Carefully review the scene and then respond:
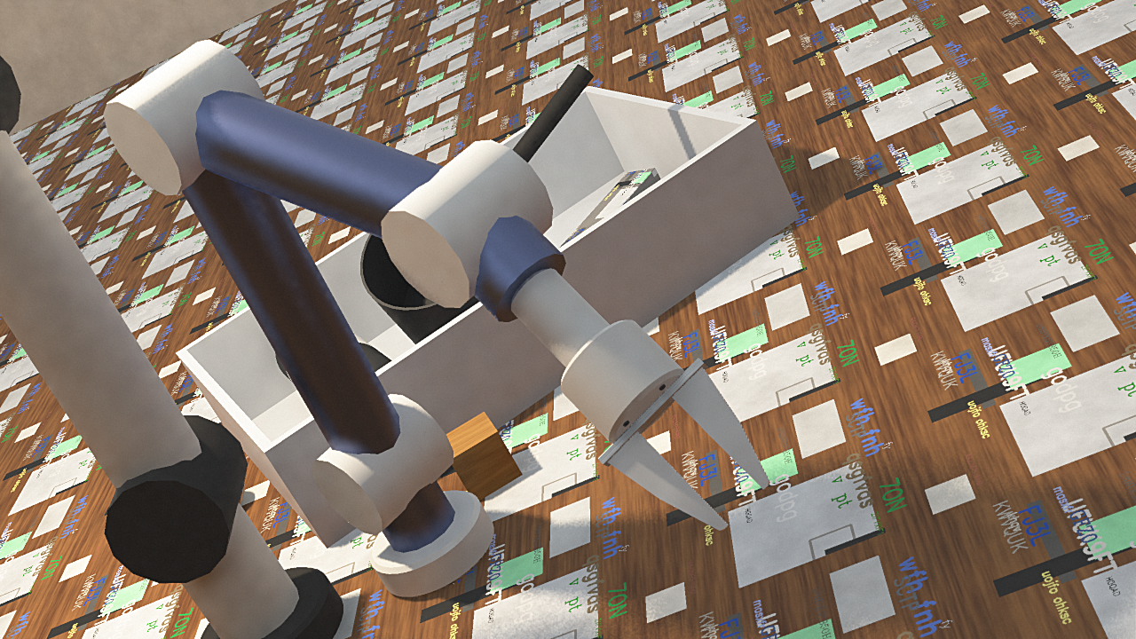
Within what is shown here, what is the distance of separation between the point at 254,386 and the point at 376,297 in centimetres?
26.3

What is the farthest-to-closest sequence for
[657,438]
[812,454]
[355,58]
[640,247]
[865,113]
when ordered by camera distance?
[355,58] > [865,113] > [640,247] > [657,438] > [812,454]

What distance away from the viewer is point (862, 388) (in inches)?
54.21

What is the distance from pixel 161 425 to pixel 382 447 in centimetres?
18.3

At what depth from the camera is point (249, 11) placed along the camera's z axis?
4.21 m

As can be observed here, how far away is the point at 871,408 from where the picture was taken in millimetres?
1344

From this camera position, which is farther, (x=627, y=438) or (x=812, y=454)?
(x=812, y=454)

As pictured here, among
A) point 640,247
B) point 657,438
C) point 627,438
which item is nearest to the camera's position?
point 627,438

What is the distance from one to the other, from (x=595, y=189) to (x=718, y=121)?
0.35 m

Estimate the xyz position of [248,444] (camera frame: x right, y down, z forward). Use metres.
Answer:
(-0.332, 0.129, 1.682)

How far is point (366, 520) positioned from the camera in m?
1.39

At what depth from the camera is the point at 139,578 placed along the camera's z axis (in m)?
1.70

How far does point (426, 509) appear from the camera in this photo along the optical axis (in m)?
1.40

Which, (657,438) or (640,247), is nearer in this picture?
(657,438)

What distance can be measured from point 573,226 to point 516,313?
853 mm

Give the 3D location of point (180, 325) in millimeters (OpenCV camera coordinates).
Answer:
(-561, 8, 2345)

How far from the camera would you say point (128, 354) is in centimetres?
131.0

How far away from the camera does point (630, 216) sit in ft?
5.34

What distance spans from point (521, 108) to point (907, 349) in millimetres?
1200

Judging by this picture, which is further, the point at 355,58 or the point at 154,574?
the point at 355,58

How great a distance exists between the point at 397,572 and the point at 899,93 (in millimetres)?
858

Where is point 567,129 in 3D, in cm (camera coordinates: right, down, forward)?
(-0.1, -23.6, 200.7)

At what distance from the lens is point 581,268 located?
5.310ft
